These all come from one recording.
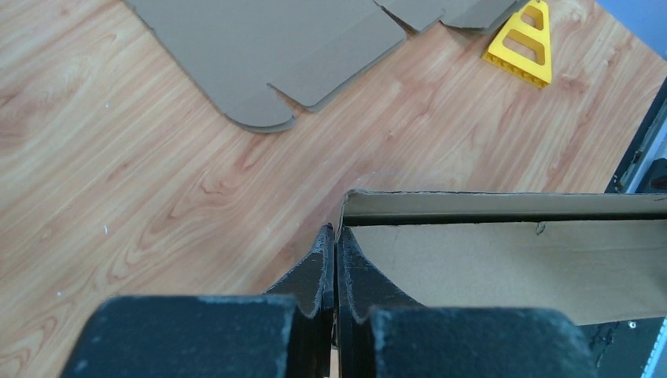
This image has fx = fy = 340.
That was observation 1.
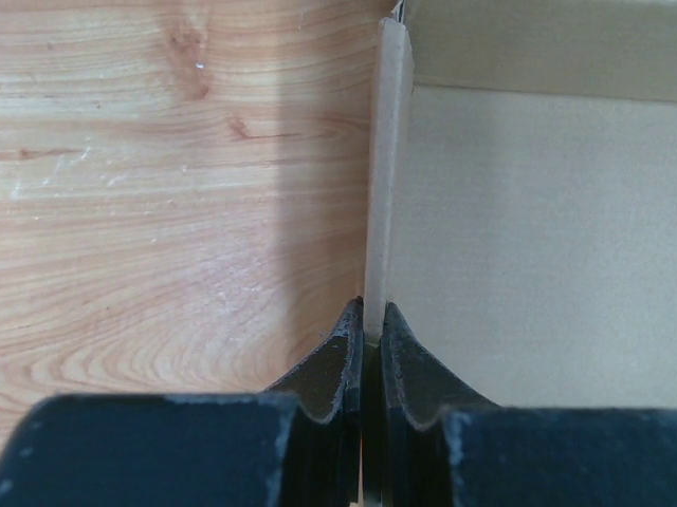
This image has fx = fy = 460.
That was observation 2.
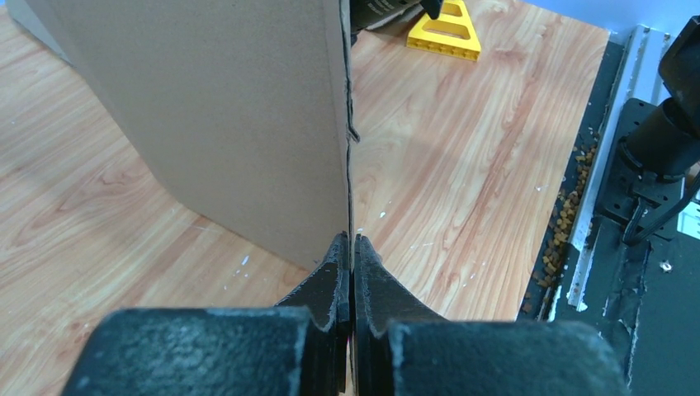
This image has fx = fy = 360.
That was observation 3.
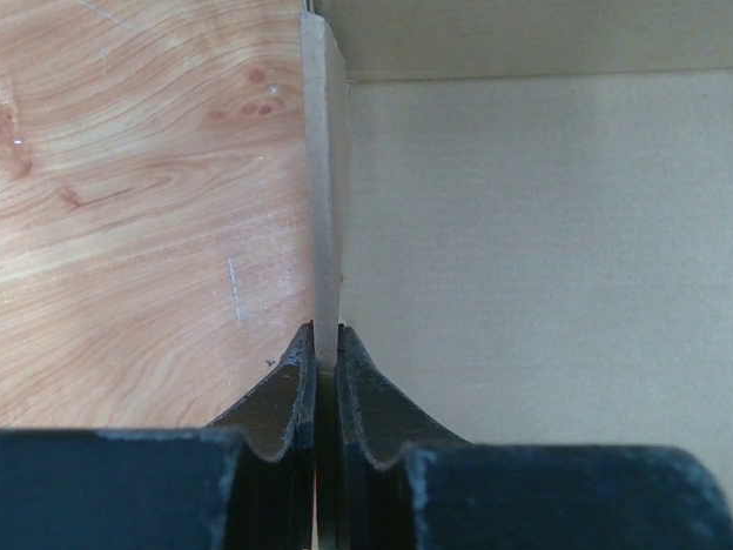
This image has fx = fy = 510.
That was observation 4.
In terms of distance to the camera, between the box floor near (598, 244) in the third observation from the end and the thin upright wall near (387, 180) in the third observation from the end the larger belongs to the box floor.
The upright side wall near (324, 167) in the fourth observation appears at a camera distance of 12.0 centimetres.
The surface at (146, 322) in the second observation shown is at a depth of 18.3 centimetres.
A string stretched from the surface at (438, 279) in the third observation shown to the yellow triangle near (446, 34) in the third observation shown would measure 36.3 centimetres.
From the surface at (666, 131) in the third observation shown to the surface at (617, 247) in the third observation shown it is 12.5 centimetres.
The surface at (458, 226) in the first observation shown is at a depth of 19.9 centimetres.
